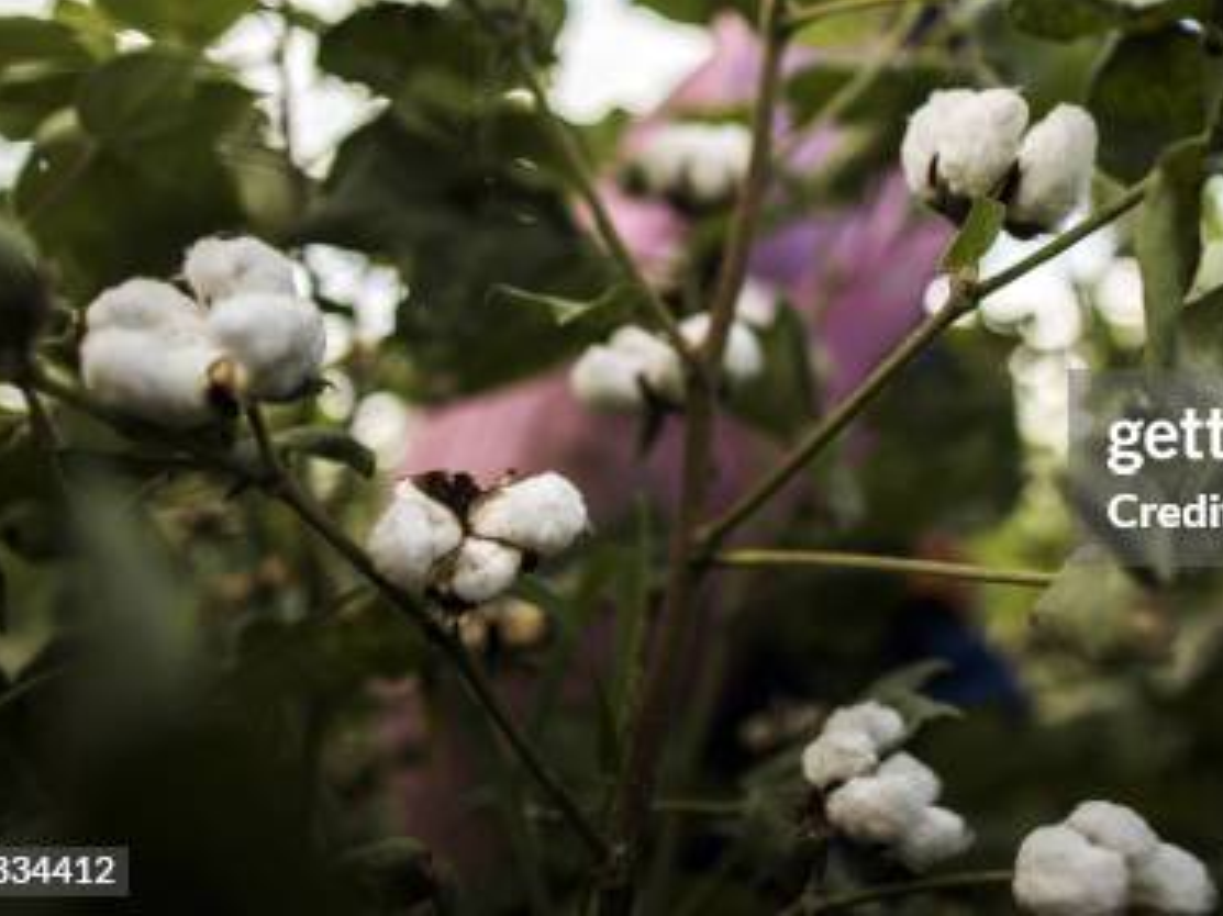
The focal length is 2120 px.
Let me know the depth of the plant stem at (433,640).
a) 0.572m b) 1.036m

a

